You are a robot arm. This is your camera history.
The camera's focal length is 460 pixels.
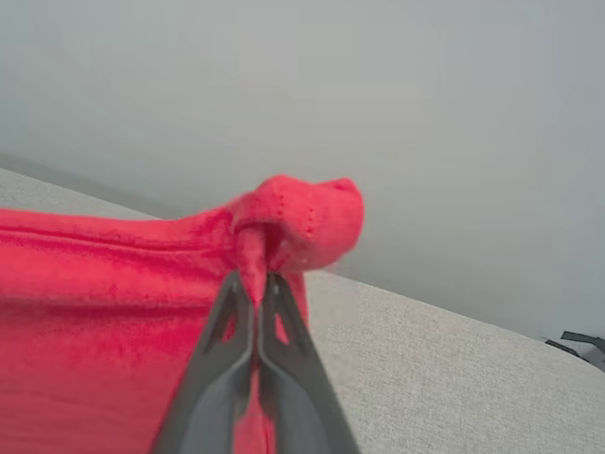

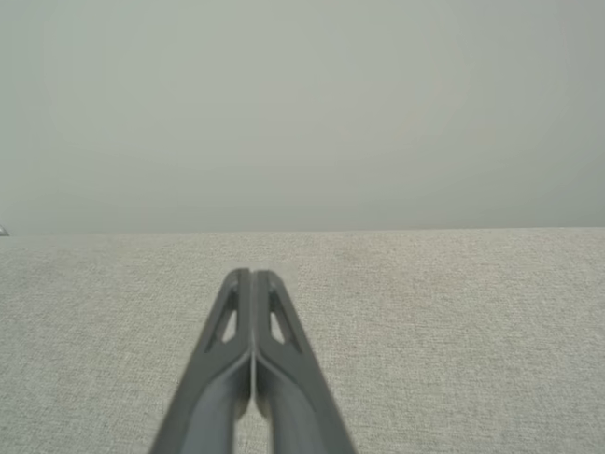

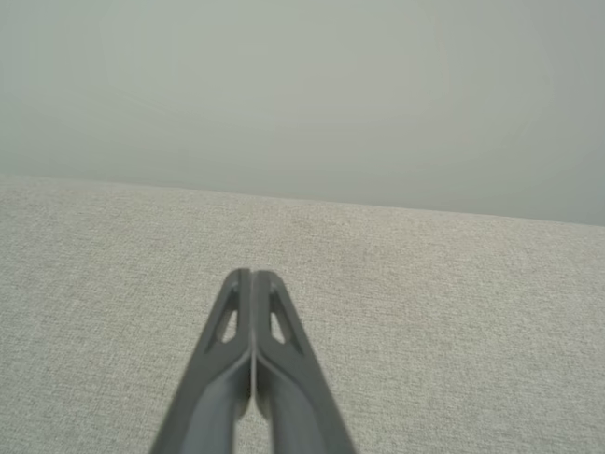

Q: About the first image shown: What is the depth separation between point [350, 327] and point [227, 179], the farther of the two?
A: approx. 9.3 inches
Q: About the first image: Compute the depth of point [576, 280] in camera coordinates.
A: approx. 24.7 inches
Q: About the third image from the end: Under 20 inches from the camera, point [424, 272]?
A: no
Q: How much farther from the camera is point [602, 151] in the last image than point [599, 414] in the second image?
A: 14.5 inches
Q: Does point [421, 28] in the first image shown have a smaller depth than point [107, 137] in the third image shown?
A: yes
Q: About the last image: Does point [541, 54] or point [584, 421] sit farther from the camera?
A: point [541, 54]
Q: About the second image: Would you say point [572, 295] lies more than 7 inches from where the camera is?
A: yes
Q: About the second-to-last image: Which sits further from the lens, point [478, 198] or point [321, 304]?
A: point [478, 198]
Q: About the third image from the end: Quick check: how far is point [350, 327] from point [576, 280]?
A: approx. 14.2 inches
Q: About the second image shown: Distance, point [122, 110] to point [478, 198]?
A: approx. 20.3 inches
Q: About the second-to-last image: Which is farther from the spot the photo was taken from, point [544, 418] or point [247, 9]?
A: point [247, 9]
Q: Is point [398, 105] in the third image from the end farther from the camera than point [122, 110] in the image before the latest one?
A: no
